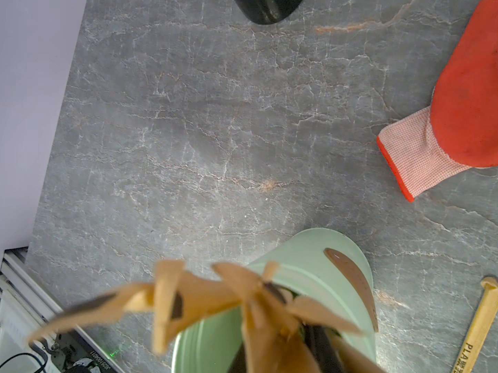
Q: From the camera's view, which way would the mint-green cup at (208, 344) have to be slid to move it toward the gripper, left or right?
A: Right
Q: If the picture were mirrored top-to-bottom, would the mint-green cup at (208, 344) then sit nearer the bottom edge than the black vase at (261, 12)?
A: No
